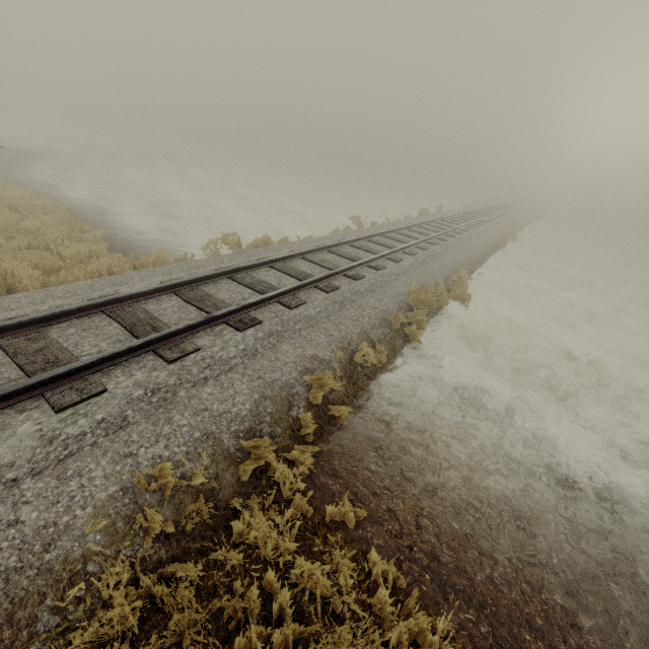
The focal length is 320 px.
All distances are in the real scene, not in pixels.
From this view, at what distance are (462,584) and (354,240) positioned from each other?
34.7 feet

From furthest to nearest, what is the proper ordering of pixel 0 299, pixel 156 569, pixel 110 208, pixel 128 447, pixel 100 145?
pixel 100 145, pixel 110 208, pixel 0 299, pixel 128 447, pixel 156 569

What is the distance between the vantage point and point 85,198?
47.8 feet

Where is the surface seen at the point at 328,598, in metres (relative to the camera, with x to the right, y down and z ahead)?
(0.04, 2.77, 3.28)

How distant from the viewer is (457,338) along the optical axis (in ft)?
30.3

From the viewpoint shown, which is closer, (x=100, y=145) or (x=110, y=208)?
(x=110, y=208)

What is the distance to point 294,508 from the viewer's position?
3.96 m

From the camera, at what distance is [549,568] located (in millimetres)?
3945

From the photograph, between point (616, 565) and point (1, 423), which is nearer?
point (1, 423)

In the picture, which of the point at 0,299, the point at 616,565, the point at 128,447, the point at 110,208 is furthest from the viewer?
the point at 110,208

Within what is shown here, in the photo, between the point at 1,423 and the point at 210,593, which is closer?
the point at 210,593

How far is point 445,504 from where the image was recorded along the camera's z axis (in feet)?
14.6

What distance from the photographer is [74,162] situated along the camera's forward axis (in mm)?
21281

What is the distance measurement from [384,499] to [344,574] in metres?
1.14

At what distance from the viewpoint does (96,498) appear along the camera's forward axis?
3234 mm

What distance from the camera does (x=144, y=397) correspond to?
14.1 feet

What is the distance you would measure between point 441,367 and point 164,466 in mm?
6127

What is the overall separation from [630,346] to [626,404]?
16.2 feet
